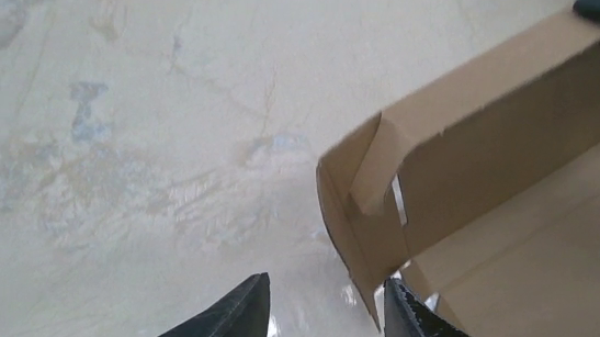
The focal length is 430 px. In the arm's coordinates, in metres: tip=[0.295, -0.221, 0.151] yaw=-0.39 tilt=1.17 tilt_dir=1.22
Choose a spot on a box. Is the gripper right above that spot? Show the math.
Box: pixel (538, 164)
Spot straight below the gripper: (352, 324)
Gap right in the picture ≈ 0.125 m
Gap up in the picture ≈ 0.100 m
Picture right, in the arm's axes = (cos(yaw), sin(yaw)) = (cos(-0.39), sin(-0.39)) = (0.925, -0.380)
Picture up, in the arm's axes = (-sin(yaw), cos(yaw)) = (0.380, 0.925)
Move = gap right · picture right + gap up · picture up = 0.125 · (0.925, -0.380) + 0.100 · (0.380, 0.925) = (0.154, 0.045) m
Goal = tip + move = (0.295, -0.221) + (0.154, 0.045) = (0.449, -0.176) m
Length of the move = √(0.154² + 0.045²) = 0.160 m
Lined up (within 0.02 m)? 0.160 ≥ 0.02, so no
